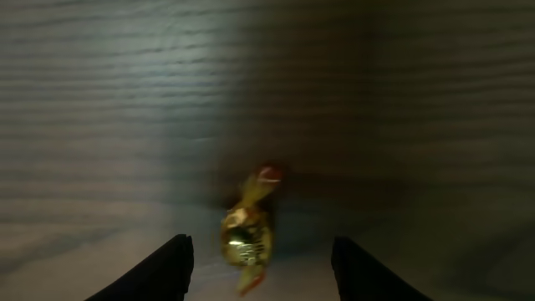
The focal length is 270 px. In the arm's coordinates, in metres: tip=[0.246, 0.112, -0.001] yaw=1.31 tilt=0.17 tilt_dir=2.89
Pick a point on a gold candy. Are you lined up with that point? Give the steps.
Gold candy: pixel (247, 234)
Spot straight below the gripper: (267, 230)
Offset right in the picture: about -0.008 m
Offset up in the picture: about -0.001 m
Picture right, in the arm's axes = (cos(yaw), sin(yaw)) = (cos(1.31), sin(1.31)) = (0.258, 0.966)
Picture up, in the arm's axes = (-sin(yaw), cos(yaw)) = (-0.966, 0.258)
Move = offset right * picture right + offset up * picture up = -0.008 * (0.258, 0.966) + (-0.001) * (-0.966, 0.258) = (-0.001, -0.008) m
New position = tip + move = (0.246, 0.112) + (-0.001, -0.008) = (0.245, 0.104) m
Distance to move = sqrt((-0.001)^2 + (-0.008)^2) = 0.008 m
Lined up (within 0.02 m)? 0.008 < 0.02, so yes
